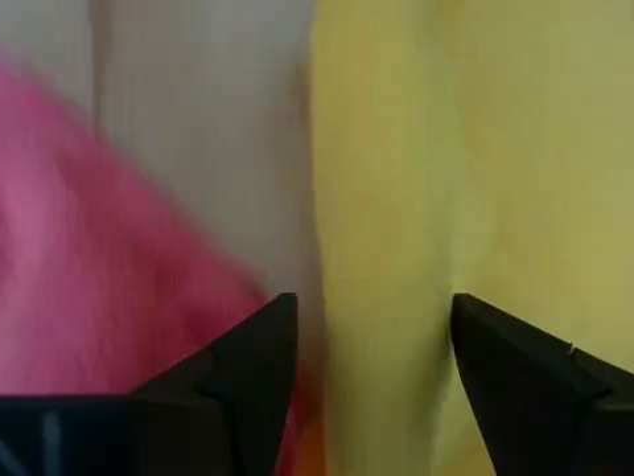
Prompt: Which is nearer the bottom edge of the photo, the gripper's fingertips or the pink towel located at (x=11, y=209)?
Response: The gripper's fingertips

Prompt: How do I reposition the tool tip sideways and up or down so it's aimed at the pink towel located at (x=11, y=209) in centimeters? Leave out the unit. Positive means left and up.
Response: [9.9, 2.5]

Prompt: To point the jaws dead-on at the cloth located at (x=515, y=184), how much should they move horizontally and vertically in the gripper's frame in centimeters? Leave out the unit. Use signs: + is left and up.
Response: [-5.6, 2.1]

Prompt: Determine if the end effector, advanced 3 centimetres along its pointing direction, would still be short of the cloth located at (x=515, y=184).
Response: Yes

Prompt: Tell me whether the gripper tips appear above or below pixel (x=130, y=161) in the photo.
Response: Below

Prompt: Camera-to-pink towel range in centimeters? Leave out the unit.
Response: 11.3

